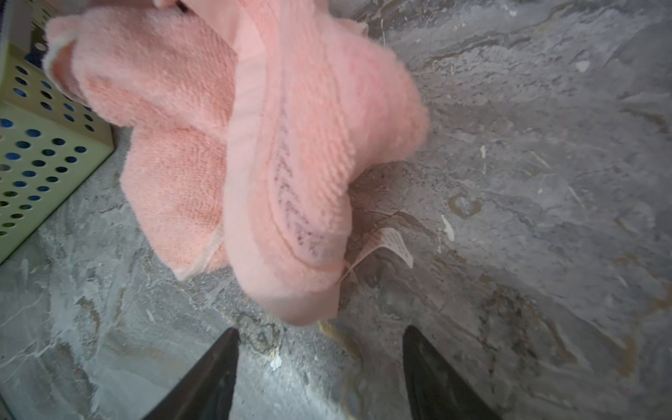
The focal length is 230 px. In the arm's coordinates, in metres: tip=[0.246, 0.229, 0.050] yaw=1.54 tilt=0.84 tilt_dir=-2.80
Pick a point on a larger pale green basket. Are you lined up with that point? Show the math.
Larger pale green basket: at (57, 143)
Where the gripper would land if lowered straight down: (343, 325)
Offset right in the image ≈ -0.253 m
Offset up in the image ≈ 0.137 m
Image right, in the arm's axes = (cos(yaw), sin(yaw)) = (cos(1.54), sin(1.54)) = (0.031, 1.000)
Image up, in the arm's axes = (-sin(yaw), cos(yaw)) = (-1.000, 0.031)
Move = offset right × image right + offset up × image up = -0.253 × (0.031, 1.000) + 0.137 × (-1.000, 0.031) = (-0.145, -0.249) m
Goal = tip + move = (0.246, 0.229) + (-0.145, -0.249) = (0.101, -0.020) m
Distance to move = √((-0.145)² + (-0.249)²) = 0.288 m
Lined up (within 0.02 m)? 0.288 ≥ 0.02, so no
